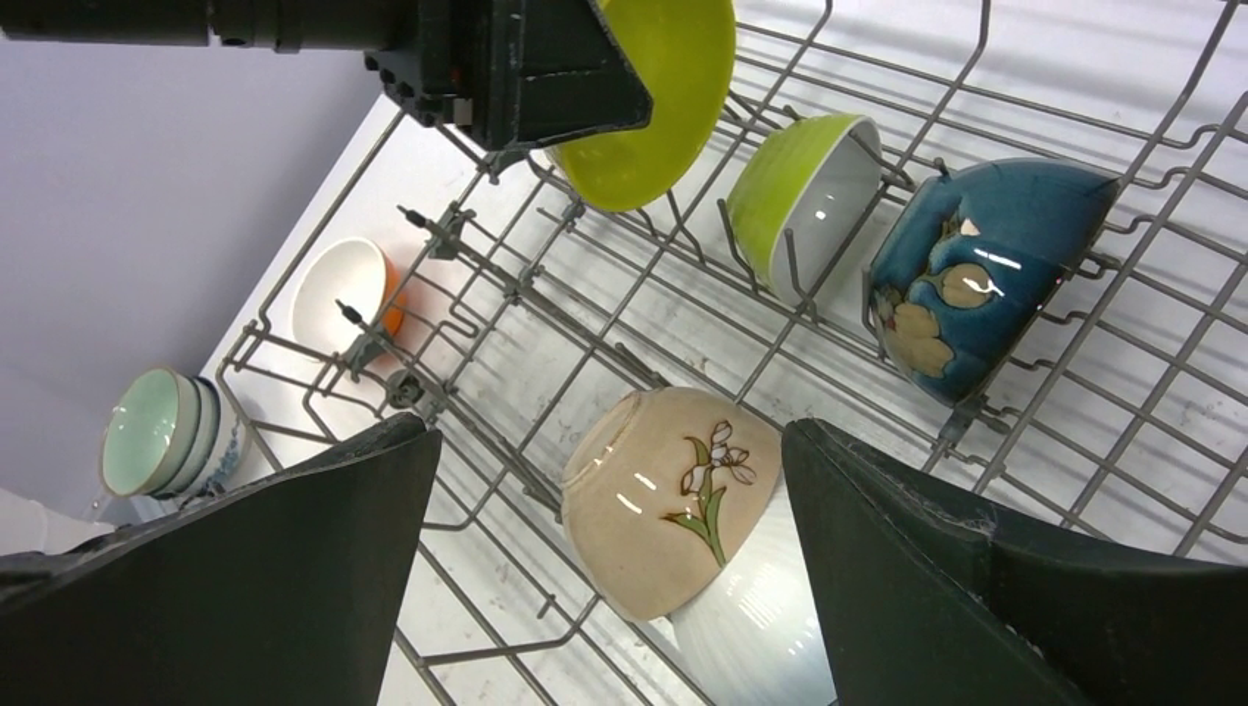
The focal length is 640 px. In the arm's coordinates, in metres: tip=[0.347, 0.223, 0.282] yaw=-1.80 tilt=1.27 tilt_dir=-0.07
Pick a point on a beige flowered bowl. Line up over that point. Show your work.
Beige flowered bowl: at (673, 466)
Going straight down, the gripper lands at: (757, 501)
Gap right in the image: about -0.030 m
Gap up in the image: about 0.015 m
Image right, in the arm's axes = (cos(yaw), sin(yaw)) = (cos(-1.80), sin(-1.80)) = (-0.227, -0.974)
Image up, in the arm's axes = (-sin(yaw), cos(yaw)) = (0.974, -0.227)
Move = gap right * image right + gap up * image up = -0.030 * (-0.227, -0.974) + 0.015 * (0.974, -0.227) = (0.021, 0.026) m
Target = tip + move = (0.347, 0.223) + (0.021, 0.026) = (0.368, 0.249) m
Length of the move = sqrt(0.021^2 + 0.026^2) = 0.033 m
Lined up before the move (within 0.02 m)? 0.033 >= 0.02, so no
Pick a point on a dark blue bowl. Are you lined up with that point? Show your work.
Dark blue bowl: at (998, 224)
Going straight down, the gripper lands at: (757, 501)
Gap right in the image: about 0.107 m
Gap up in the image: about 0.103 m
Image right, in the arm's axes = (cos(yaw), sin(yaw)) = (cos(-1.80), sin(-1.80)) = (-0.227, -0.974)
Image up, in the arm's axes = (-sin(yaw), cos(yaw)) = (0.974, -0.227)
Move = gap right * image right + gap up * image up = 0.107 * (-0.227, -0.974) + 0.103 * (0.974, -0.227) = (0.076, -0.128) m
Target = tip + move = (0.347, 0.223) + (0.076, -0.128) = (0.423, 0.095) m
Length of the move = sqrt(0.076^2 + (-0.128)^2) = 0.149 m
Lined up (within 0.02 m)? 0.149 >= 0.02, so no
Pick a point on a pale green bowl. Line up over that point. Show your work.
Pale green bowl: at (808, 183)
Going straight down, the gripper lands at: (757, 501)
Gap right in the image: about 0.035 m
Gap up in the image: about 0.154 m
Image right, in the arm's axes = (cos(yaw), sin(yaw)) = (cos(-1.80), sin(-1.80)) = (-0.227, -0.974)
Image up, in the arm's axes = (-sin(yaw), cos(yaw)) = (0.974, -0.227)
Move = gap right * image right + gap up * image up = 0.035 * (-0.227, -0.974) + 0.154 * (0.974, -0.227) = (0.142, -0.069) m
Target = tip + move = (0.347, 0.223) + (0.142, -0.069) = (0.489, 0.154) m
Length of the move = sqrt(0.142^2 + (-0.069)^2) = 0.158 m
Lined up before the move (within 0.02 m)? 0.158 >= 0.02, so no
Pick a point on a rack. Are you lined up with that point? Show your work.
Rack: at (583, 305)
Going straight down, the gripper lands at: (757, 501)
Gap right in the image: about -0.159 m
Gap up in the image: about 0.177 m
Image right, in the arm's axes = (cos(yaw), sin(yaw)) = (cos(-1.80), sin(-1.80)) = (-0.227, -0.974)
Image up, in the arm's axes = (-sin(yaw), cos(yaw)) = (0.974, -0.227)
Move = gap right * image right + gap up * image up = -0.159 * (-0.227, -0.974) + 0.177 * (0.974, -0.227) = (0.208, 0.115) m
Target = tip + move = (0.347, 0.223) + (0.208, 0.115) = (0.555, 0.338) m
Length of the move = sqrt(0.208^2 + 0.115^2) = 0.238 m
Lined up (within 0.02 m)? 0.238 >= 0.02, so no
